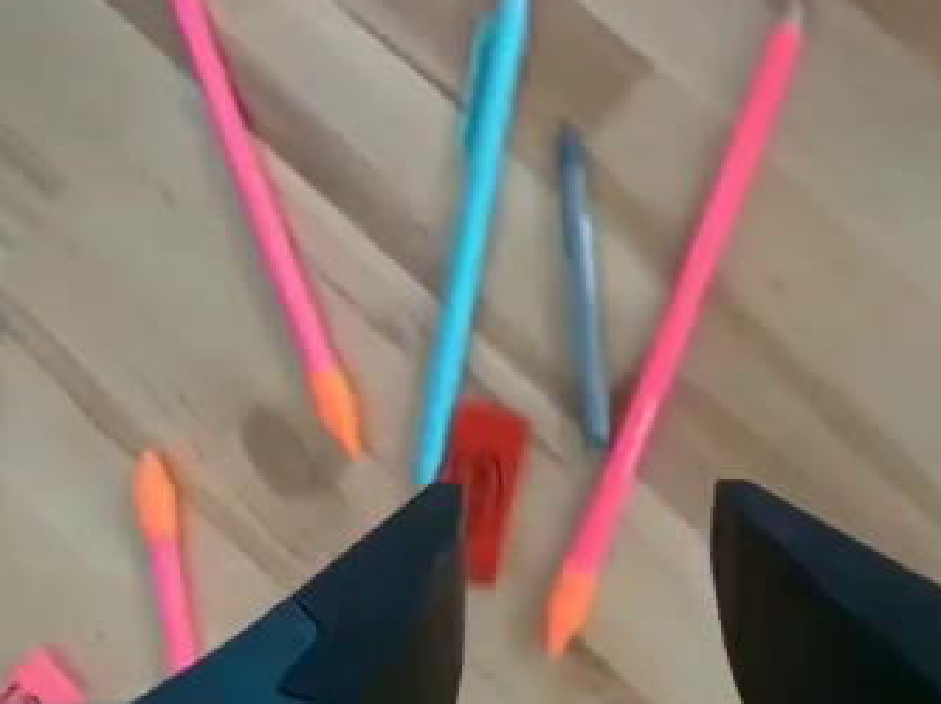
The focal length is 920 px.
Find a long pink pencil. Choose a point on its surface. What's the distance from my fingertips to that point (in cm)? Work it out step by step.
Where the fingertips would meet: at (602, 516), depth ≈ 10.9 cm
Long pink pencil: at (581, 575), depth ≈ 25.1 cm
Ahead = object depth - fingertip depth = 25.1 - 10.9 = 14.2 cm
Right of the fingertips ≈ 0.8 cm
Down from the fingertips ≈ 4.0 cm
Straight-line distance = √(ahead² + right² + down²) = √(14.2² + 0.8² + 4.0²) = 14.8 cm
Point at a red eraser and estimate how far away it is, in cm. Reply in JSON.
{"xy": [485, 454], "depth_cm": 25.6}
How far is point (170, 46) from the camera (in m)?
0.27
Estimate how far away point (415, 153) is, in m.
0.26
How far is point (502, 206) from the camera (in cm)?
25.7
